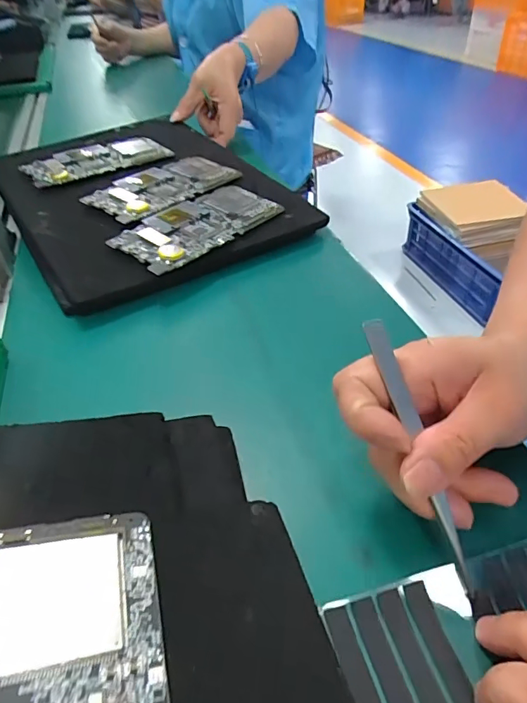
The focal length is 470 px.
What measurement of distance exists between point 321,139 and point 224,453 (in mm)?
2467

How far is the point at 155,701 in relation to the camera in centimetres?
13.7

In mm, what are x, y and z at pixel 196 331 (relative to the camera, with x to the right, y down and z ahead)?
(-53, -16, 370)

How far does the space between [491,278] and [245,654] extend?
149.6cm

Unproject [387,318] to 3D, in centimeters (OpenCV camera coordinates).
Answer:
(10.0, -2.6, 37.7)

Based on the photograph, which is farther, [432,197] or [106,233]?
[432,197]

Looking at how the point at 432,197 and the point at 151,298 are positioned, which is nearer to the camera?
the point at 151,298

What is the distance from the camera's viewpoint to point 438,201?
5.241 ft

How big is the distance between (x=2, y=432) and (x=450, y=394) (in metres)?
0.201

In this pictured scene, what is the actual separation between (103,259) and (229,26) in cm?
72.0

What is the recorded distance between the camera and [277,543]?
189 mm

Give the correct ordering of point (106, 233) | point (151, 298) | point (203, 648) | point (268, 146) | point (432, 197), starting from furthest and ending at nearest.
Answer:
point (432, 197) → point (268, 146) → point (106, 233) → point (151, 298) → point (203, 648)

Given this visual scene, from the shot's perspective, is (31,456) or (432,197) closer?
(31,456)

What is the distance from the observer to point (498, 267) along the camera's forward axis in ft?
4.808

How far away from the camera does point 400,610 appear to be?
0.658 ft

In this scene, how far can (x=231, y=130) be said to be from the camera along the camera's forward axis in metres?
0.606

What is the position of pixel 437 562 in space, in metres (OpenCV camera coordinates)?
(0.077, 0.094, 0.207)

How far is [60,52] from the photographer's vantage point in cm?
127.6

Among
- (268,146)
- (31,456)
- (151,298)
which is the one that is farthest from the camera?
(268,146)

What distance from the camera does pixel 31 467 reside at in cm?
19.4

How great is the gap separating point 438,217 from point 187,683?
172.5 centimetres

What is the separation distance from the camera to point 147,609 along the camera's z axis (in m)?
0.157

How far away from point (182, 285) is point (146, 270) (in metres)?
0.030
